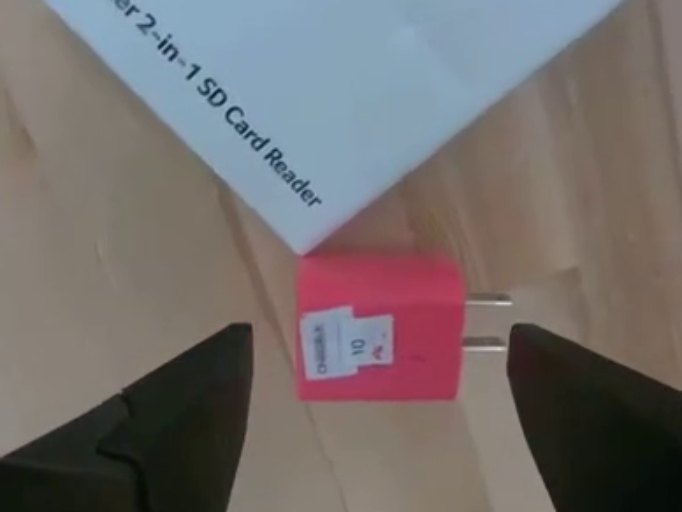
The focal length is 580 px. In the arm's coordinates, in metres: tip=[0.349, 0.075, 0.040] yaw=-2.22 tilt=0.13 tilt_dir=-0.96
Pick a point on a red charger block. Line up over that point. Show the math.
Red charger block: pixel (380, 342)
Spot straight below the gripper: (374, 309)
Gap right in the picture ~ 0.001 m
Gap up in the picture ~ -0.008 m
Picture right, in the arm's axes = (cos(yaw), sin(yaw)) = (cos(-2.22), sin(-2.22)) = (-0.605, -0.797)
Picture up, in the arm's axes = (-sin(yaw), cos(yaw)) = (0.797, -0.605)
Move = gap right * picture right + gap up * picture up = 0.001 * (-0.605, -0.797) + (-0.008) * (0.797, -0.605) = (-0.007, 0.004) m
Target = tip + move = (0.349, 0.075) + (-0.007, 0.004) = (0.342, 0.079) m
Length of the move = sqrt((-0.007)**2 + 0.004**2) = 0.008 m
Lined up before moving (within 0.02 m)? 0.008 < 0.02, so yes
